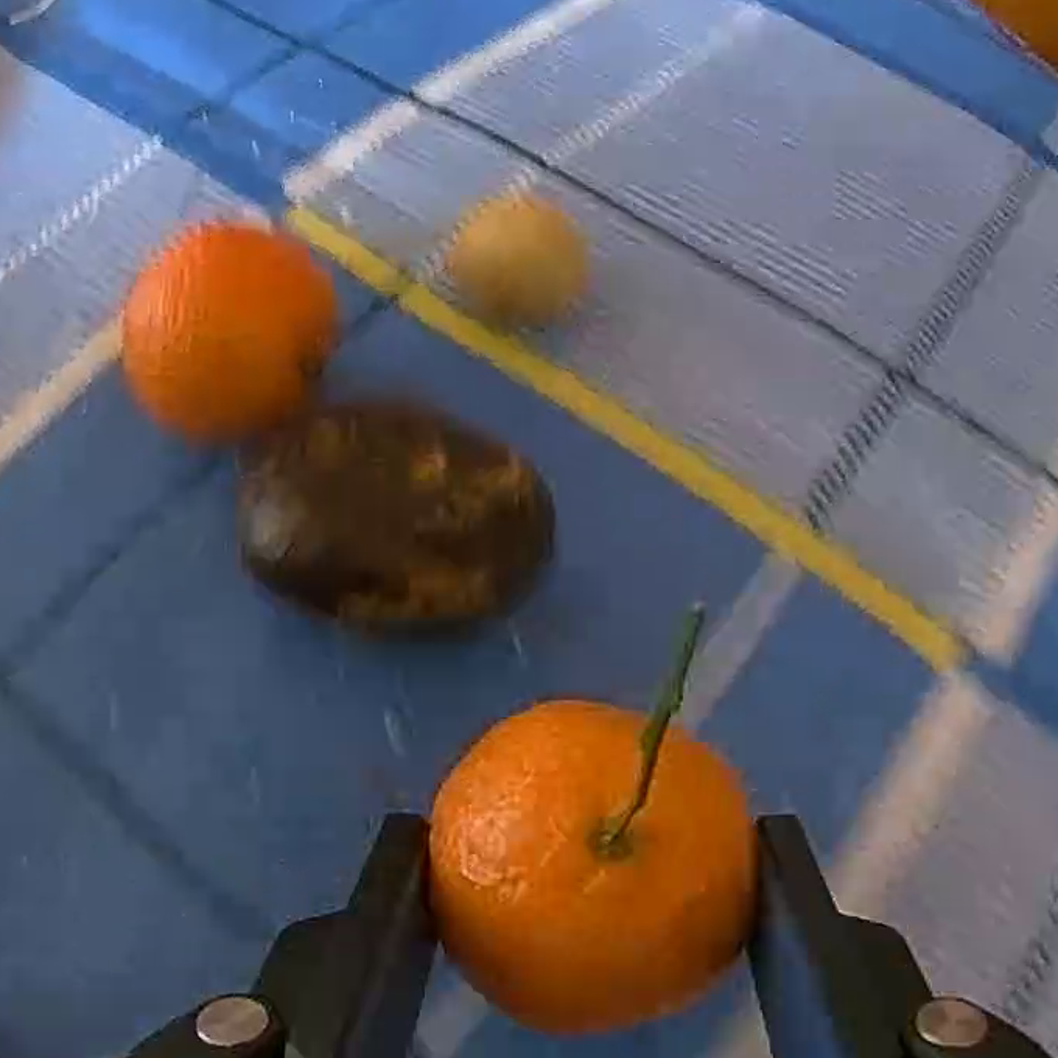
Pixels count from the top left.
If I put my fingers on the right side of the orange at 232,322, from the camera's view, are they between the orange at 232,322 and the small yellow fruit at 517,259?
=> Yes.
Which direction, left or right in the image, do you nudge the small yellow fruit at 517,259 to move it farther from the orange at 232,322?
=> Right.
